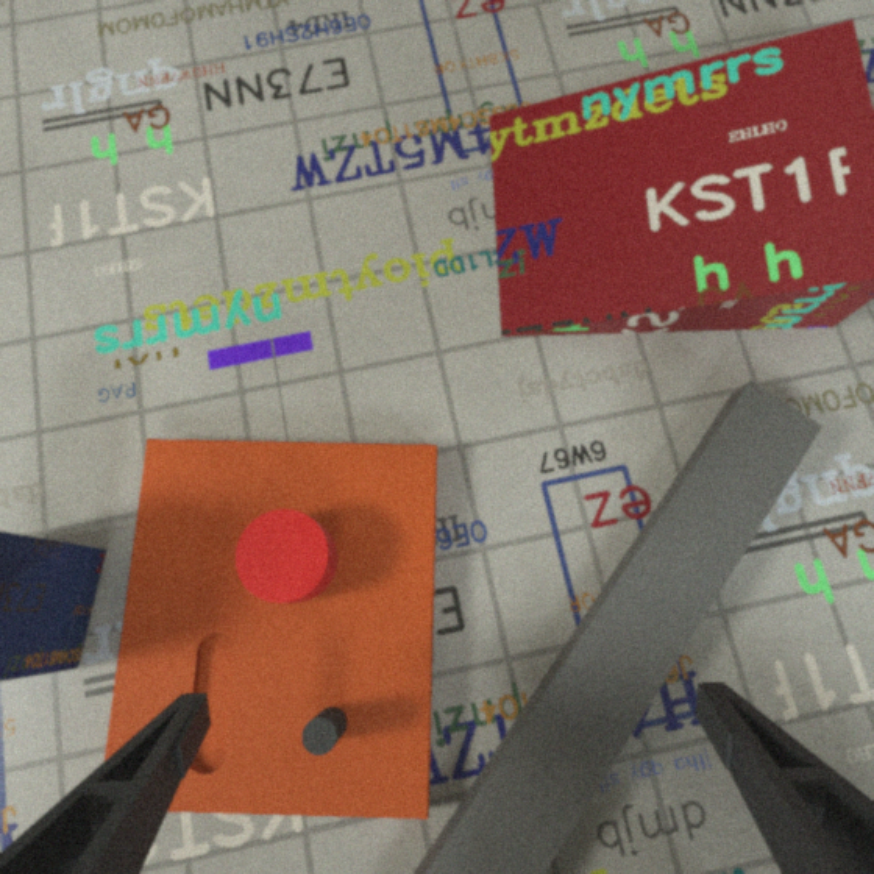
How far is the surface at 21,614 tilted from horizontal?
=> Approx. 90°
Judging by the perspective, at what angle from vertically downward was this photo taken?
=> Approx. 14°
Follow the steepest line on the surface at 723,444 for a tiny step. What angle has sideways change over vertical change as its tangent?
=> Approx. 90°
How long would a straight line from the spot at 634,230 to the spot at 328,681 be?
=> Approx. 0.152 meters
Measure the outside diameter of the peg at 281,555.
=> Approx. 0.022 meters
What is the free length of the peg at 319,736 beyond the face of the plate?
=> Approx. 0.018 meters
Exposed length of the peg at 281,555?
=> Approx. 0.016 meters
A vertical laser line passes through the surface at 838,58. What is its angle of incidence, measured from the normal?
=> Approx. 19°
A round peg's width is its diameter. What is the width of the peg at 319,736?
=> Approx. 0.008 meters
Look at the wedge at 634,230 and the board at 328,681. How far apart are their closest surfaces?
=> Approx. 0.041 meters
